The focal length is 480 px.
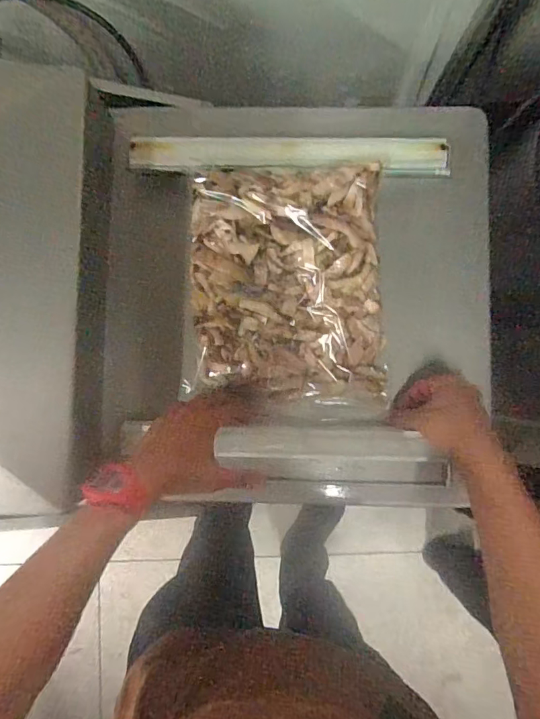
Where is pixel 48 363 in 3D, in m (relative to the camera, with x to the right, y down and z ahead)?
(-0.253, 0.005, 0.546)

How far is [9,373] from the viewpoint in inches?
20.65

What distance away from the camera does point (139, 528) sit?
141.1cm

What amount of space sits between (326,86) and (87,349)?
81.8 centimetres

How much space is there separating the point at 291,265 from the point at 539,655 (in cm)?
45.0

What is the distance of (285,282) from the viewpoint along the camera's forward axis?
1.975 ft

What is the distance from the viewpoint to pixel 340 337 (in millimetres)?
606

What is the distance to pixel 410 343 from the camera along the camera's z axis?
0.684 meters

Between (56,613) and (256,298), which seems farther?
(256,298)

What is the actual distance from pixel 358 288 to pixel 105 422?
0.380 m

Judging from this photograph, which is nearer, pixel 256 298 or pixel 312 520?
pixel 256 298

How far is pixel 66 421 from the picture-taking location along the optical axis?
0.555 metres

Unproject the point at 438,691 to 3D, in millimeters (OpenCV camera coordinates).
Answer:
(445, 880, 1264)

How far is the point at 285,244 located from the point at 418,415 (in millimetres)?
265

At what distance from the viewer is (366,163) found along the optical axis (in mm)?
602

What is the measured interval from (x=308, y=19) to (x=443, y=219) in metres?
0.585

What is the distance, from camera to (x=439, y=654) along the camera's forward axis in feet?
4.204

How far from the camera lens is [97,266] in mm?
630

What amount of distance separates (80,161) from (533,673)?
0.680 metres

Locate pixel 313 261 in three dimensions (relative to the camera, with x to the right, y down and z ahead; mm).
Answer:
(53, -121, 587)

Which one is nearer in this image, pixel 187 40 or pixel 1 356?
pixel 1 356

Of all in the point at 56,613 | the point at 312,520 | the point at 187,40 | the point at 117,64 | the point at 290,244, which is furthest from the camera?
the point at 312,520

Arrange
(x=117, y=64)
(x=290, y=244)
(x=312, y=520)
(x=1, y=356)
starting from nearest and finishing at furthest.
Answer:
(x=1, y=356) → (x=290, y=244) → (x=117, y=64) → (x=312, y=520)
